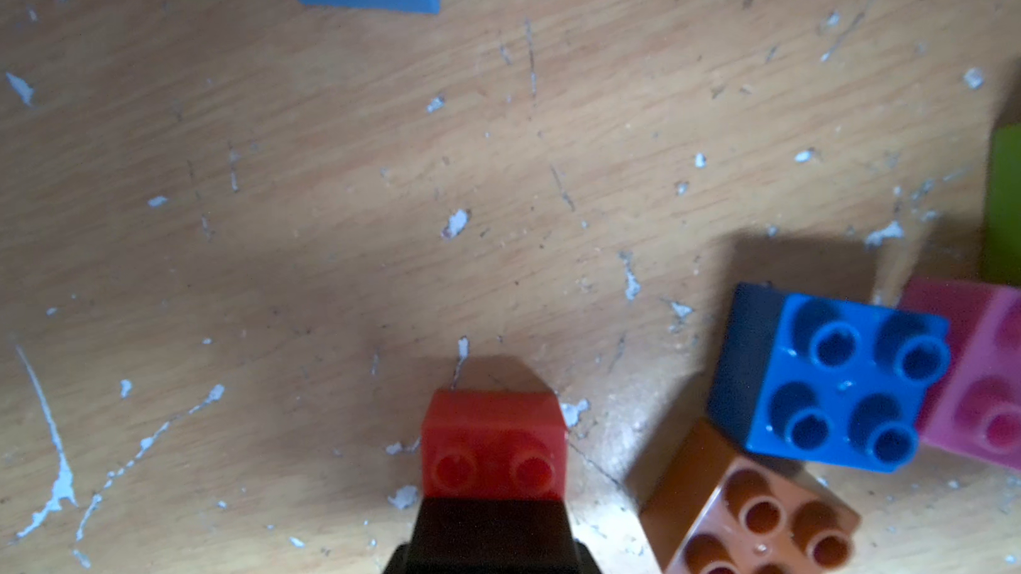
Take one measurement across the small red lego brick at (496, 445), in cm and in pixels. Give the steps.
True span ≈ 3.1 cm
Endpoints: (421, 443), (566, 447)
Span in pixels = √((566 − 421)² + (447 − 443)²) = 145 px
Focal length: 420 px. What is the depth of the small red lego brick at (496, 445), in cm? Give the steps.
Depth = focal length × true span / span in pixels = 420 × 3.1 / 145 = 9.0 cm
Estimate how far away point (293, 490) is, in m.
0.12
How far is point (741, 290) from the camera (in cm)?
9.8
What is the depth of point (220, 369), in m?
0.11
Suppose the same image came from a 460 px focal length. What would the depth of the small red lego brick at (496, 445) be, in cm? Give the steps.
Depth = focal length × true span / span in pixels = 460 × 3.1 / 145 = 9.8 cm
